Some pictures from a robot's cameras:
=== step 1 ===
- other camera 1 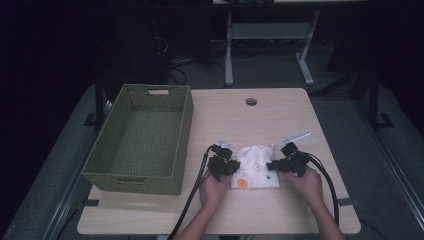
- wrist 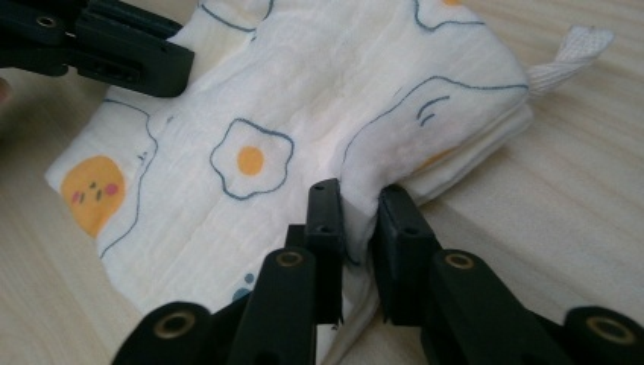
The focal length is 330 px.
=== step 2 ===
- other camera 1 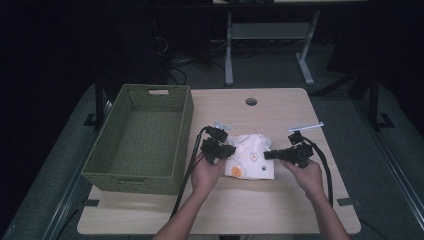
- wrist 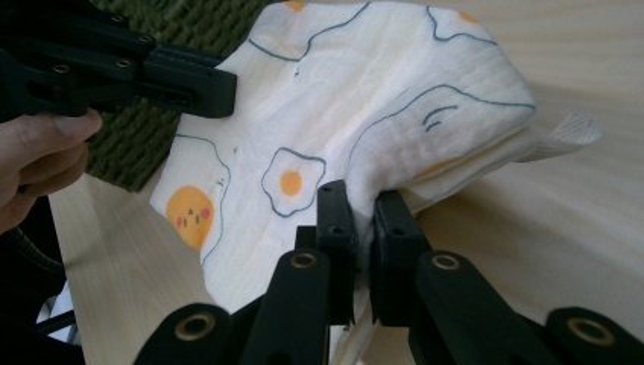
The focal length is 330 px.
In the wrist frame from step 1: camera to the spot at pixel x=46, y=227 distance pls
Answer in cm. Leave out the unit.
16.0
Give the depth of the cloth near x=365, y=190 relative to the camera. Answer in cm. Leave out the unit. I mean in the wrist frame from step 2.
9.3
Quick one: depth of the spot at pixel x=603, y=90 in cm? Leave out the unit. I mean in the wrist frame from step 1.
10.6
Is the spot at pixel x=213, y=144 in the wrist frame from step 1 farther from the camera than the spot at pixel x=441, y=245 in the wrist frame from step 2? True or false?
False
